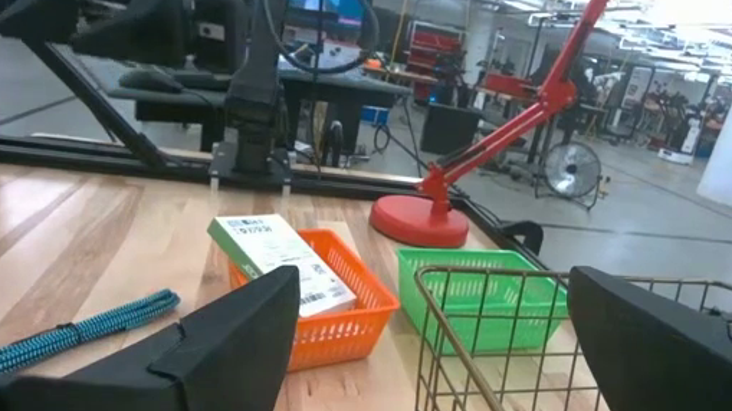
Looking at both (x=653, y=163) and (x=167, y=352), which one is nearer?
(x=167, y=352)

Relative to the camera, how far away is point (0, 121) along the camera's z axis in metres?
0.666

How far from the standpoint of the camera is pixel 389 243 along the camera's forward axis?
0.637 metres

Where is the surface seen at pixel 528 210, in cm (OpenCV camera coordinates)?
(126.7, 4.0, 356.9)

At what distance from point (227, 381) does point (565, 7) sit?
4.996 m

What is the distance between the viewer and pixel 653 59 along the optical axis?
4365 millimetres

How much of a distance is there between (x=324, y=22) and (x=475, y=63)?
3.724 m

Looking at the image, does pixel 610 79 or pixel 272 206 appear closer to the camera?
pixel 272 206

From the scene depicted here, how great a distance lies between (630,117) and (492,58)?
154.3 centimetres

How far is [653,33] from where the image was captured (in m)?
4.300

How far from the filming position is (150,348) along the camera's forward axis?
2.66 inches

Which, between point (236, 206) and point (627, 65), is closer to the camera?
point (236, 206)

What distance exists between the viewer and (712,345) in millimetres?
65

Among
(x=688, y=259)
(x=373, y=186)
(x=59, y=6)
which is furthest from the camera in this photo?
(x=688, y=259)

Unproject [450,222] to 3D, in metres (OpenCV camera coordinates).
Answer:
(0.125, 0.024, 0.679)

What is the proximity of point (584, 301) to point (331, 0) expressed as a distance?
1116 mm

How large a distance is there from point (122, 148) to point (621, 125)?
4.931 metres

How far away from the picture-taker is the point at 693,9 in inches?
161.64

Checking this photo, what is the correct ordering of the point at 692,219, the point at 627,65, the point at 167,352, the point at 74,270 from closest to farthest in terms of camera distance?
the point at 167,352 → the point at 74,270 → the point at 692,219 → the point at 627,65

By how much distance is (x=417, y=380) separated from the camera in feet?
1.222

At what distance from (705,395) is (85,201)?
65.9 centimetres

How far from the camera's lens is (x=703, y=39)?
4.209m

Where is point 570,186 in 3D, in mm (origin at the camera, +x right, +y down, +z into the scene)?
(1891, -178, 4215)
